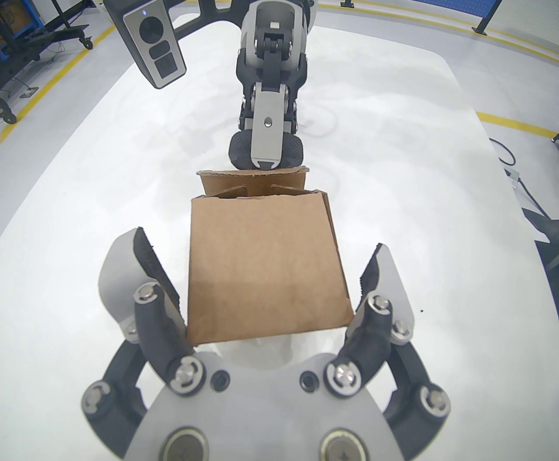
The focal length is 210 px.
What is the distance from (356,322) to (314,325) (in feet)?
0.07

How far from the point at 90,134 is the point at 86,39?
94.57 inches

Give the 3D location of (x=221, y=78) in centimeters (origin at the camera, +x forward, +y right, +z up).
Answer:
(32.2, -7.3, 24.7)

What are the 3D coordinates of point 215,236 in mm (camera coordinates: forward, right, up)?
(113, -28, -1)

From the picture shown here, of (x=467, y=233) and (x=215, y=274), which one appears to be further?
(x=467, y=233)

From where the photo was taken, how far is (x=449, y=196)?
244 mm

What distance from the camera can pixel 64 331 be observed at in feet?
0.52

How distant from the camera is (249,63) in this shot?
13.5 cm

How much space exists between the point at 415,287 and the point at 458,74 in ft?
7.68

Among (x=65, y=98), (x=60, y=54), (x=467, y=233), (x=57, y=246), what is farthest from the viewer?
(x=60, y=54)

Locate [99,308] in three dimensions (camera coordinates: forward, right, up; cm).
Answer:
(16.9, -14.1, -6.3)

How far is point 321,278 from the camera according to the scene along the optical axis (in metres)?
0.11

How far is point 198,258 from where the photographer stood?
10.8 centimetres

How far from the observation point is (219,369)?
60 millimetres

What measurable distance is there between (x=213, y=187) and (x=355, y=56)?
1.461 ft

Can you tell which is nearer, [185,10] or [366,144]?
[366,144]

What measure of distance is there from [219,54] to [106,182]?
30.4 centimetres

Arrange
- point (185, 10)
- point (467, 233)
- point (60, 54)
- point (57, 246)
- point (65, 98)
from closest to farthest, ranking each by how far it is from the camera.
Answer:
point (57, 246) < point (467, 233) < point (65, 98) < point (60, 54) < point (185, 10)

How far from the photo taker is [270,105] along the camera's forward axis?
0.13 m

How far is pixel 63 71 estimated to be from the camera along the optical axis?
57.66 inches

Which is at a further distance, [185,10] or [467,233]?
[185,10]

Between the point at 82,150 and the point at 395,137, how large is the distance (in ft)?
1.35

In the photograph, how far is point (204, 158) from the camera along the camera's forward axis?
24.9 centimetres
